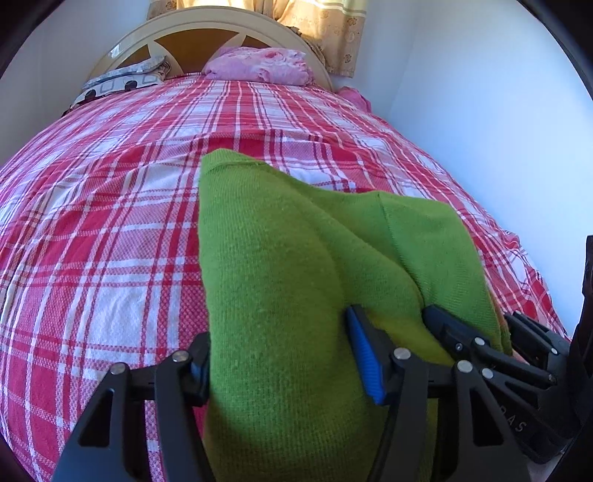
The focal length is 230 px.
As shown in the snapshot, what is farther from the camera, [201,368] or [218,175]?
[218,175]

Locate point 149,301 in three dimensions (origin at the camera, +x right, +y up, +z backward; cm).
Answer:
(-8.9, -3.0, -12.2)

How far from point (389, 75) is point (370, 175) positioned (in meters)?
1.839

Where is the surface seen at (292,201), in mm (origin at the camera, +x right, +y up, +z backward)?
(2, 33, -139)

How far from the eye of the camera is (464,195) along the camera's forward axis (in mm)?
368

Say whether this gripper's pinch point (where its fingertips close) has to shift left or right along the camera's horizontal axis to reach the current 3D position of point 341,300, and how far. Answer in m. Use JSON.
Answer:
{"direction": "right", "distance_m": 0.026}

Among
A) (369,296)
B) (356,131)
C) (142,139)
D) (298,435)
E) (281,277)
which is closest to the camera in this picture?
(298,435)

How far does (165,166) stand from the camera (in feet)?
0.742

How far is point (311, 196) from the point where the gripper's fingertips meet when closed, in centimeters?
9.5

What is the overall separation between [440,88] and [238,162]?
1.797 metres

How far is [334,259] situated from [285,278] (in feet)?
0.147

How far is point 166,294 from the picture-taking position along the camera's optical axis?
0.421ft

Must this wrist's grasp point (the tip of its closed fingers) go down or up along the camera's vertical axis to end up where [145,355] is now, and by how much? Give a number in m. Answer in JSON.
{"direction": "down", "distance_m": 0.023}

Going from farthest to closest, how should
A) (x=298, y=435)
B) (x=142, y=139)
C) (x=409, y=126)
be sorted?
(x=409, y=126) > (x=142, y=139) > (x=298, y=435)

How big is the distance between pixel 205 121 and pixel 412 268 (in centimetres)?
42.5

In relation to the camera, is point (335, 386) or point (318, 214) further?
point (318, 214)

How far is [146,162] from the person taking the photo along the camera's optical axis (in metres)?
0.232

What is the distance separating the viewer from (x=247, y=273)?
0.304ft

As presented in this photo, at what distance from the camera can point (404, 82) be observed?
1327 mm

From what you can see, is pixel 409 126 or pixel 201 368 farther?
pixel 409 126

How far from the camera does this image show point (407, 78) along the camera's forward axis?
1285 mm

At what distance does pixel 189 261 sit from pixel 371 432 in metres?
0.149

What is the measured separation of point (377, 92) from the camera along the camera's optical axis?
141.0 centimetres

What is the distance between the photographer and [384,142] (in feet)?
1.291

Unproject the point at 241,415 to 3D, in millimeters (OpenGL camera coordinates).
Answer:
(-16, -54, -60)

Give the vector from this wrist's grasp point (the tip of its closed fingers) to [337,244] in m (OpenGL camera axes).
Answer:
(0.029, 0.040, -0.002)

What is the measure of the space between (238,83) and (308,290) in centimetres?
104.7
